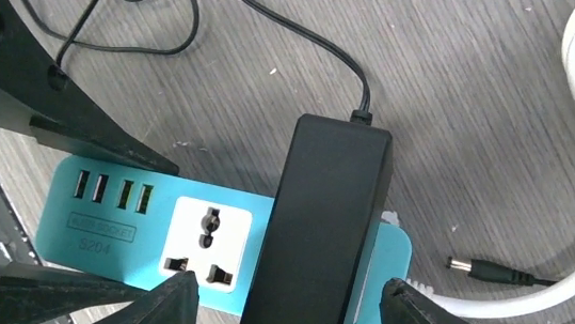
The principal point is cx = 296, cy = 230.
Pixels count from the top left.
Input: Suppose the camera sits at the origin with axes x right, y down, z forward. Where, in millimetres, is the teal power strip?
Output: (-78, -10, 195)
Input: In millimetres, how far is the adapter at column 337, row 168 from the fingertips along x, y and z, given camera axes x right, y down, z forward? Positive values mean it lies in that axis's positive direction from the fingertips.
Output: (16, -37, -5)
